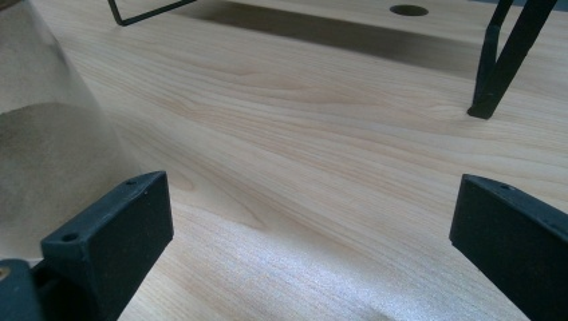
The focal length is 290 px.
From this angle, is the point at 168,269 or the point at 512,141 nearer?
the point at 168,269

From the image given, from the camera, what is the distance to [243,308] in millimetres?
112

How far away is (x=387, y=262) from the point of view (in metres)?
0.124

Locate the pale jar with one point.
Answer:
[47, 134]

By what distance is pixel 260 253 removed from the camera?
5.06 inches

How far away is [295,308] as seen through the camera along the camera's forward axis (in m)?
0.112

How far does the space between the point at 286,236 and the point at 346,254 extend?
0.092ft

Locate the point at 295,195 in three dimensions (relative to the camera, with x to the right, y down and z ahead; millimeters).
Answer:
(6, 18, 151)

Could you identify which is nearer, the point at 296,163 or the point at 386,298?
the point at 386,298

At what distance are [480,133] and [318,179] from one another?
11.3cm

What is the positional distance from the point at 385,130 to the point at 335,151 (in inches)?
1.57

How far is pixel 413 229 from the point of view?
13.6 centimetres

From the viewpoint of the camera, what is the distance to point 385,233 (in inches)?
5.32

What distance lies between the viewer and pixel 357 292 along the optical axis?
0.116 meters

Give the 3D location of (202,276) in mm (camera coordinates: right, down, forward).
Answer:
(-34, 49, 121)

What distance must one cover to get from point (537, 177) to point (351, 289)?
0.415 feet

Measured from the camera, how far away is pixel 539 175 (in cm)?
15.8
